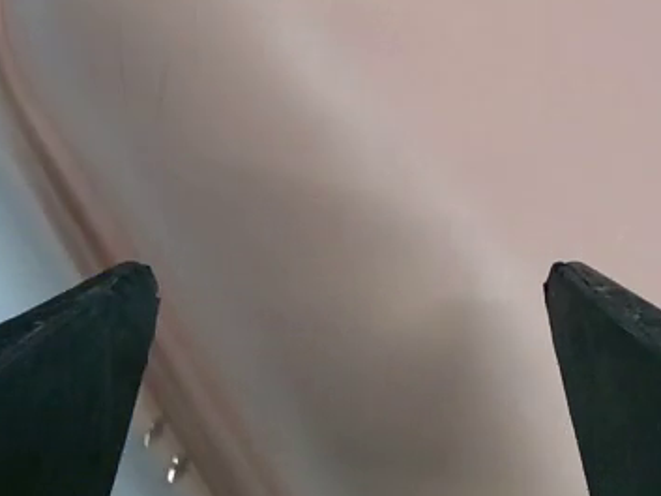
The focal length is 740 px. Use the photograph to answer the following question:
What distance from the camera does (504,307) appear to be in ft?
0.591

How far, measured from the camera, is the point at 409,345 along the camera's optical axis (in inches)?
7.16

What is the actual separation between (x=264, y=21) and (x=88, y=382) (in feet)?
0.309

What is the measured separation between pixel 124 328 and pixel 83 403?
2.0cm

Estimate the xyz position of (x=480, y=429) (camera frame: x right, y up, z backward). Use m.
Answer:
(0.037, -0.045, -0.182)

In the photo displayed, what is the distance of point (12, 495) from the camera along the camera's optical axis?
0.322 ft

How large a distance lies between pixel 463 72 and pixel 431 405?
0.290 ft

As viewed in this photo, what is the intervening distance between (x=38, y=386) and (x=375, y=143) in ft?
0.325

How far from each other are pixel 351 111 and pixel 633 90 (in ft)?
0.348

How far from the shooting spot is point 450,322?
180 mm

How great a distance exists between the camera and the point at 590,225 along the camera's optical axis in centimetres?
20.4

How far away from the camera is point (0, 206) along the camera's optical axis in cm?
33.0

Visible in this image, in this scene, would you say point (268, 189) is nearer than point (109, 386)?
No

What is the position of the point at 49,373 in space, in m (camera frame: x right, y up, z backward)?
(-0.040, -0.018, -0.107)

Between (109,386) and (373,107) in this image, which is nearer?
(109,386)

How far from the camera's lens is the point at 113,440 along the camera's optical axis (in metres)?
0.132

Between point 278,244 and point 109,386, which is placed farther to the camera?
point 278,244

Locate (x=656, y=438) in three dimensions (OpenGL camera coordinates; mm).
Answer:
(42, -24, -92)

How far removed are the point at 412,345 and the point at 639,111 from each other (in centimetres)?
11.1

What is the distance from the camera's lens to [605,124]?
0.704 ft

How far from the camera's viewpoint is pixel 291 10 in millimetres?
172
